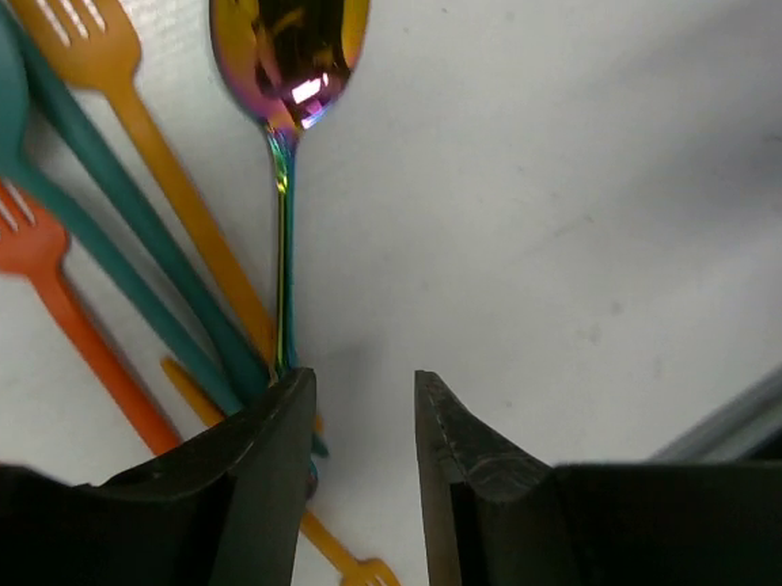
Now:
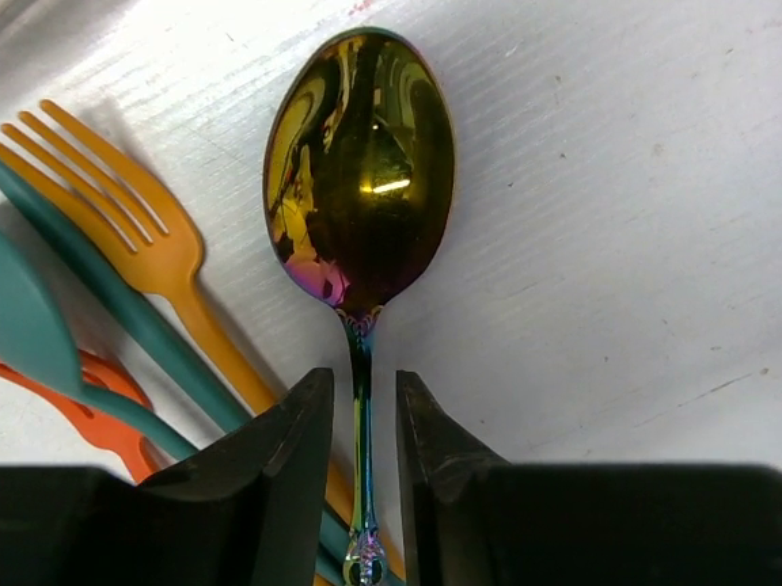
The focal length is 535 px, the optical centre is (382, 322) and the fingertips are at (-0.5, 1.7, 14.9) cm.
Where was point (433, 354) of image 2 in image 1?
[343, 186]
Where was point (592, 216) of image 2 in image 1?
[466, 68]
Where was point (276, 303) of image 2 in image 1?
[206, 123]
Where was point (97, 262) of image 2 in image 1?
[28, 46]
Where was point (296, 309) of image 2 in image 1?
[225, 130]
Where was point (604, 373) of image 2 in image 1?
[479, 214]
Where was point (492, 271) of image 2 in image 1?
[391, 110]
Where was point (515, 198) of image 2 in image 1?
[410, 45]
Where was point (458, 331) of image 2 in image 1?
[364, 164]
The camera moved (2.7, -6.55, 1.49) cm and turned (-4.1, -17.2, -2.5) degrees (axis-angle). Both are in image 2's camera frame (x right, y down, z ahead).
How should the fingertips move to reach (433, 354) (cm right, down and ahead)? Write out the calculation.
Match in image 1: (343, 186)
Lens distortion: small
Without the rotation = (343, 186) rotated by (4.1, 17.2, 2.5) degrees = (514, 142)
Disparity in y = 142 - 354 = -212 px
Pixels from centre = 142 - 322 = -180 px
Depth = (focal length · move down - pixels from centre · move ahead) / disparity = (535 · (-6.55) - (-180) · 1.49) / (-212) = (-3504.25 - (-268.2)) / (-212) = -3236.05 / (-212) = 15.3 cm
Right of the camera = (x - centre x) · depth / focal length = (433 - 382) · 15.3 / 535 = 1.5 cm
Down from the camera = (y - centre y) · depth / focal length = (354 - 322) · 15.3 / 535 = 0.9 cm
From the fingertips = (right, down, depth) - fingertips = (1.5, 0.9, 15.3) - (-0.5, 1.7, 14.9) = (2.0, -0.8, 0.4) cm
Is that point where the fingertips would close? maybe
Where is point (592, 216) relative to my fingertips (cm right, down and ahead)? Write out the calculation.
Match in image 1: (466, 68)
Lens distortion: small
Without the rotation = (466, 68) rotated by (4.1, 17.2, 2.5) degrees = (666, -3)
Disparity in y = -3 - 216 = -219 px
Pixels from centre = -3 - 322 = -325 px
Depth = (focal length · move down - pixels from centre · move ahead) / disparity = (535 · (-6.55) - (-325) · 1.49) / (-219) = (-3504.25 - (-484.25)) / (-219) = -3020 / (-219) = 13.8 cm
Right of the camera = (x - centre x) · depth / focal length = (592 - 382) · 13.8 / 535 = 5.4 cm
Down from the camera = (y - centre y) · depth / focal length = (216 - 322) · 13.8 / 535 = -2.7 cm
From the fingertips = (right, down, depth) - fingertips = (5.4, -2.7, 13.8) - (-0.5, 1.7, 14.9) = (5.9, -4.4, -1.1) cm
Is that point where the fingertips would close? no
